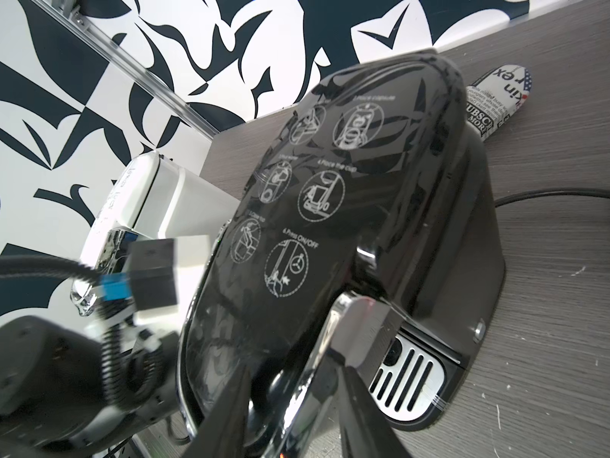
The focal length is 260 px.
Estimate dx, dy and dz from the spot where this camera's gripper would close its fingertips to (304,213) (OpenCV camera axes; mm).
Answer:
(0, -58, 21)

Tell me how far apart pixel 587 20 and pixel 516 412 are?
1.200 ft

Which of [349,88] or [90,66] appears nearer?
[349,88]

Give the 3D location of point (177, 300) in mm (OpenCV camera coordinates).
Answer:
(-74, 39, 148)

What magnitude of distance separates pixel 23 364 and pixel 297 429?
15.1 cm

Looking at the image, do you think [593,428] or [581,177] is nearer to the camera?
[593,428]

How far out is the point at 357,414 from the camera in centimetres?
7.1

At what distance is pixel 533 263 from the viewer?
0.753 feet

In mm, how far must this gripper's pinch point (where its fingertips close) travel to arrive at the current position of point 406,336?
195

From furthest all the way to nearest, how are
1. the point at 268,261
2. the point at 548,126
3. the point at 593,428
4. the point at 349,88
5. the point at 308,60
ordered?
the point at 308,60
the point at 548,126
the point at 593,428
the point at 349,88
the point at 268,261

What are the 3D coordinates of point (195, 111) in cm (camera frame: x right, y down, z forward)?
(-34.3, -34.2, 79.8)

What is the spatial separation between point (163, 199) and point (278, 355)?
11.80 inches

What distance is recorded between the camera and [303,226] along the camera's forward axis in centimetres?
11.2

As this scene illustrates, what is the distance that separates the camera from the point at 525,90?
0.256 meters

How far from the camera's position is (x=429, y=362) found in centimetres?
23.7

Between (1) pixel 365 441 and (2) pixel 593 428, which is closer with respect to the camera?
(1) pixel 365 441

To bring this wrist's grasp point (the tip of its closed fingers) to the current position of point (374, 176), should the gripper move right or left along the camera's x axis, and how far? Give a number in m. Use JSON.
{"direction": "right", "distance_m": 0.029}

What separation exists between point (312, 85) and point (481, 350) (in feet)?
1.827

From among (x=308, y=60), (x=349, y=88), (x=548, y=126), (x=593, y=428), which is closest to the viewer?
(x=349, y=88)

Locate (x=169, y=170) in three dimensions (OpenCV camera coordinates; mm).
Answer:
(-177, -71, 333)

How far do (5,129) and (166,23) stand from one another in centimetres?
39.0

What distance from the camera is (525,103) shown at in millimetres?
277

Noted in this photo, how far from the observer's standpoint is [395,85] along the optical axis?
12.5 cm

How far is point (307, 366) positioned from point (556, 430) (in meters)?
0.234

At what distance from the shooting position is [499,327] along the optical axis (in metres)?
0.229

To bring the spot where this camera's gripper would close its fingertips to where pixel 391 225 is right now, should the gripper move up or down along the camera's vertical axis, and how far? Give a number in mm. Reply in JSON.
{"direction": "up", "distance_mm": 53}

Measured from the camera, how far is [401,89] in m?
0.122
